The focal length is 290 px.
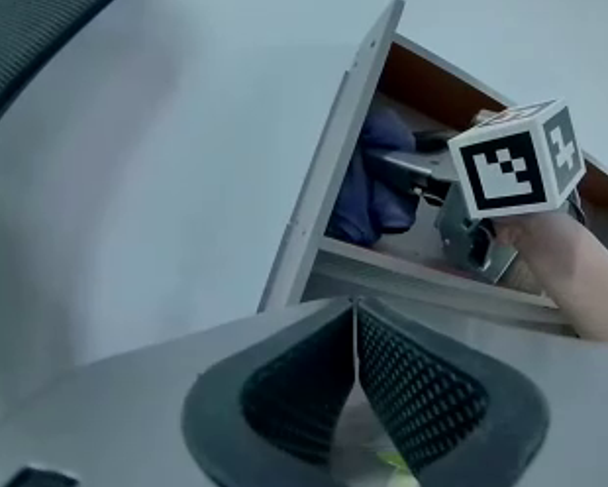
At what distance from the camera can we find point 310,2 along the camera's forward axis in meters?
0.33

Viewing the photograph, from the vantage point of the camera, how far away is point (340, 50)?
349 mm

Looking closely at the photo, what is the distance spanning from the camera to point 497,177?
171mm

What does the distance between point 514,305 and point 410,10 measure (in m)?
0.53

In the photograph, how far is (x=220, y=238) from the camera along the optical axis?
390 millimetres

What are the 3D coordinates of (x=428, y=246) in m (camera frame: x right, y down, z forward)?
(0.186, 0.011, 0.429)

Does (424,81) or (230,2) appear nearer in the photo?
(424,81)

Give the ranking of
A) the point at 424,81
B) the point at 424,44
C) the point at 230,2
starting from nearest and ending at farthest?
1. the point at 424,81
2. the point at 230,2
3. the point at 424,44

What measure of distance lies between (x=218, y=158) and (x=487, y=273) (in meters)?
0.34

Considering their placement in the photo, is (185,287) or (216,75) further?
(185,287)

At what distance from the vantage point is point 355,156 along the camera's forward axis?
299mm

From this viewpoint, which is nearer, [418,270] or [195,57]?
[418,270]

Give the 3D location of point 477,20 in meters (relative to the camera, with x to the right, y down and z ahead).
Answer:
(0.297, -0.372, 0.353)

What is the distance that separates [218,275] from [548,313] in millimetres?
579

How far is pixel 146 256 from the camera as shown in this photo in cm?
38.4

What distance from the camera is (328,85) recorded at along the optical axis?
35.9cm

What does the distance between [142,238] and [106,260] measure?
0.06 metres

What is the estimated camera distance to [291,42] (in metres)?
0.34

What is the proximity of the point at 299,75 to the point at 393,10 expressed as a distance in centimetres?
16.1

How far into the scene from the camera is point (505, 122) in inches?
6.03

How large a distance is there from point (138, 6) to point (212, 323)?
0.44 m

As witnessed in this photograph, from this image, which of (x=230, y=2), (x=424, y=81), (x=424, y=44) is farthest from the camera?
(x=424, y=44)

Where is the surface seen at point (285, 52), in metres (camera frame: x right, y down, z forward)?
(-0.033, -0.252, 0.343)
